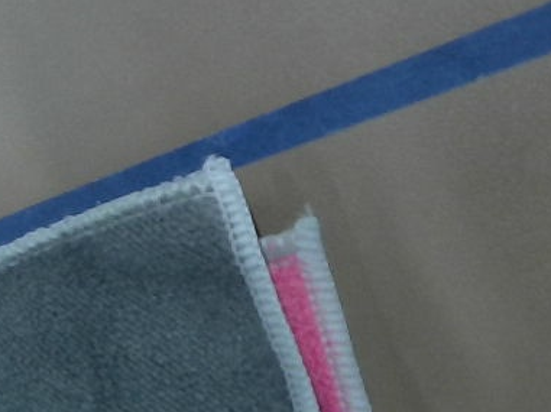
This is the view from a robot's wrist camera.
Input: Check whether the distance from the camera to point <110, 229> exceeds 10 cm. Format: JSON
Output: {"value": true}
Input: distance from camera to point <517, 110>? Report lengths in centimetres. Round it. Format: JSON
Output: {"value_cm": 14}
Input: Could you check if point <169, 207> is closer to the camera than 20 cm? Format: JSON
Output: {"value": true}
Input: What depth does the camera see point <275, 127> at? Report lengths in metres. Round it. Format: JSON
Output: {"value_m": 0.16}
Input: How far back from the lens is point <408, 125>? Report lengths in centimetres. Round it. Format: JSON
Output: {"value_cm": 15}
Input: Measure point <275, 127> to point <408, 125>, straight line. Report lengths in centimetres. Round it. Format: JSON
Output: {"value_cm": 3}
